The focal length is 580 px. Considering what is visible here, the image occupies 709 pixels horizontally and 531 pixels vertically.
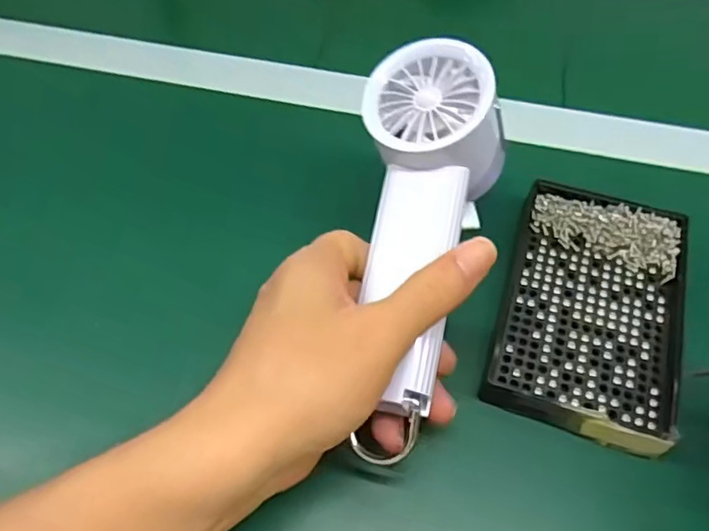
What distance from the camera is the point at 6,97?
21.43 inches

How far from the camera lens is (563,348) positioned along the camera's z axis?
299mm

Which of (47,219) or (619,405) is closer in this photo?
(619,405)

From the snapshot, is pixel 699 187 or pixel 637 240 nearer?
pixel 637 240

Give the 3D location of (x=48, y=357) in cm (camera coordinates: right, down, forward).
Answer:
(-35.5, 10.6, 67.6)

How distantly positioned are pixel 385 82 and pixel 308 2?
3.210 feet

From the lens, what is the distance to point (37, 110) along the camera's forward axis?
570 mm

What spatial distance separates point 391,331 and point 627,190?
0.24m

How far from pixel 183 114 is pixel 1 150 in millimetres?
188

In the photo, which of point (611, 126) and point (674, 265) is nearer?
point (674, 265)

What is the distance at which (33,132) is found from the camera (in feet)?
1.89

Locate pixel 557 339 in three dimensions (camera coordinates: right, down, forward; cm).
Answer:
(10.5, 3.8, 30.1)

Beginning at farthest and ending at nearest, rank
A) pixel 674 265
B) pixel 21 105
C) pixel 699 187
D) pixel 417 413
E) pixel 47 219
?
pixel 47 219 > pixel 21 105 > pixel 699 187 > pixel 674 265 > pixel 417 413

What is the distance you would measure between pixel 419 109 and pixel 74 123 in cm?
45.9

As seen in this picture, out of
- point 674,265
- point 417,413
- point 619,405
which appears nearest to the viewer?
point 417,413

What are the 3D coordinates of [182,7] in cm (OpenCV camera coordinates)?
(-27.7, -41.5, 94.0)

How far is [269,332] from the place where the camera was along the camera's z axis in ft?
0.76

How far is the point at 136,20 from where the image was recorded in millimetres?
1151

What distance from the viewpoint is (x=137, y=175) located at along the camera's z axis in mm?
666

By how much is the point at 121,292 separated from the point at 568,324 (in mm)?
581

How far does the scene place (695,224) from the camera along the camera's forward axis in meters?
0.37

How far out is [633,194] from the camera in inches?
15.12

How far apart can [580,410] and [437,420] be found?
0.232 ft
